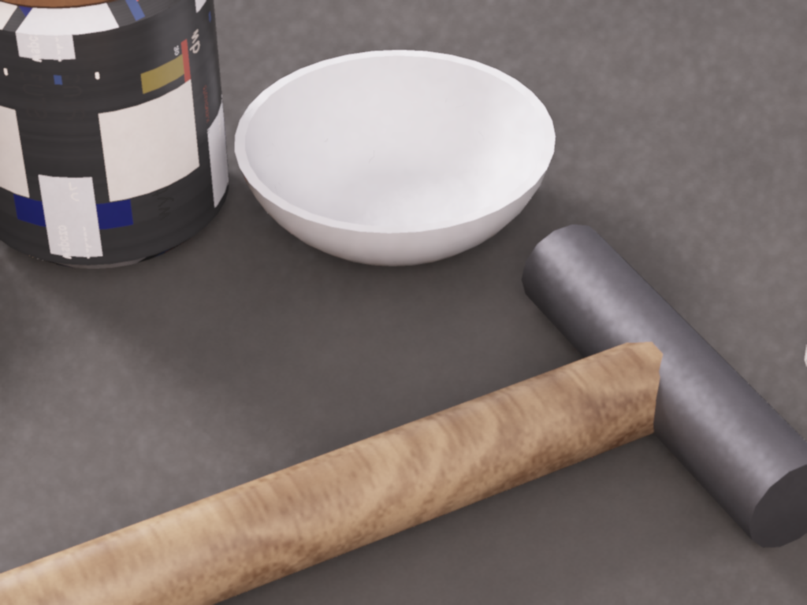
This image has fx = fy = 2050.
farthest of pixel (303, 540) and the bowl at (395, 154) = the bowl at (395, 154)
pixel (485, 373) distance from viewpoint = 57 cm
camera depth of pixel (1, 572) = 51 cm
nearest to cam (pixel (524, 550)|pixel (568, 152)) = pixel (524, 550)
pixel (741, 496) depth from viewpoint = 50 cm
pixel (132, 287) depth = 60 cm
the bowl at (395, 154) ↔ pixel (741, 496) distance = 19 cm
